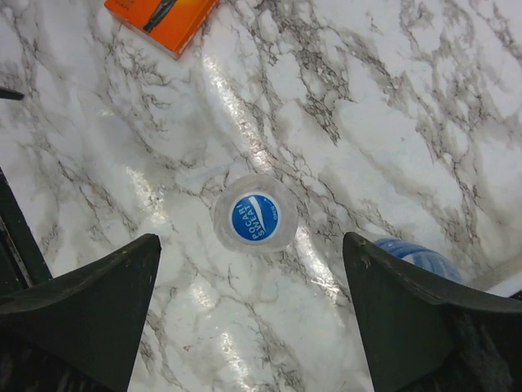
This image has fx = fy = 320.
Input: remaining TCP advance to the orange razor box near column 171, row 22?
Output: Around 12.2 in to go.
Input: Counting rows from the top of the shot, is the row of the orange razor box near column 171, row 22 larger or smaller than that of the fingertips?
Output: The row number is smaller for the orange razor box near column 171, row 22.
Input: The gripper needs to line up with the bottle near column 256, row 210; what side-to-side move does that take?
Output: Estimate: 0.1 in right.
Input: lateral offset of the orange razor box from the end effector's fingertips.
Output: Best guess: 3.8 in left.
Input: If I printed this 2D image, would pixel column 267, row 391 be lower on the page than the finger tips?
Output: Yes.
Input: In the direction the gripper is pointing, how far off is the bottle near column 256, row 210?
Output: The bottle near column 256, row 210: 0.8 in.
